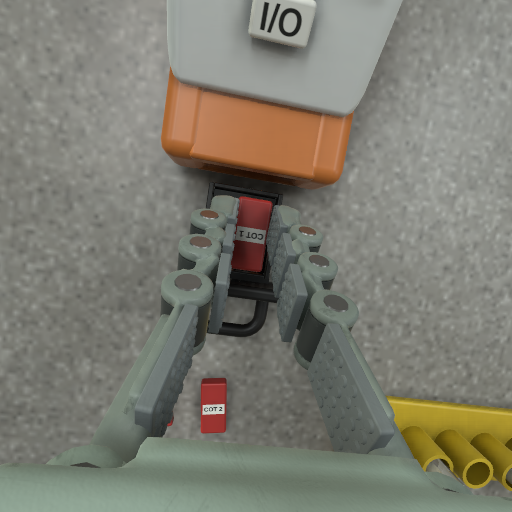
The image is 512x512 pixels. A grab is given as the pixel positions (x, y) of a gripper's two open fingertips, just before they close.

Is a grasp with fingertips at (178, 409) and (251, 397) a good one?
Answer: Yes

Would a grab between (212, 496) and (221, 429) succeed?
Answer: No

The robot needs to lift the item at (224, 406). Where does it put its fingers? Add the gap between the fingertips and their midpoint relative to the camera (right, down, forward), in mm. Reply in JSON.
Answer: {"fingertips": [[186, 403], [242, 402]], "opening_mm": 40, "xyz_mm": [-30, 106, 231]}

